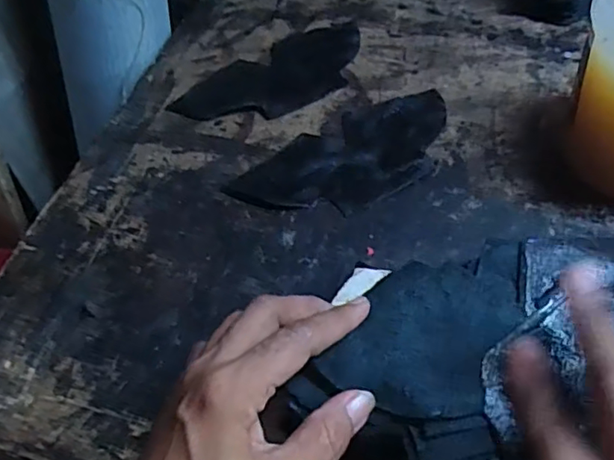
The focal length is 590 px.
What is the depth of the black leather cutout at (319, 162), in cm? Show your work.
Endpoints: (231, 196), (441, 95)
True size ≈ 18.0 cm
Size in the image = √((441 - 231)² + (196 - 95)²) = 233 px
Depth = focal length × true size / size in the image = 590 × 18.0 / 233 = 45.6 cm
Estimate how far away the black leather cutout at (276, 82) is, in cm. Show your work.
Endpoints: (171, 111), (355, 24)
True size ≈ 18.4 cm
Size in the image = √((355 - 171)² + (111 - 24)²) = 204 px
Depth = focal length × true size / size in the image = 590 × 18.4 / 204 = 53.2 cm
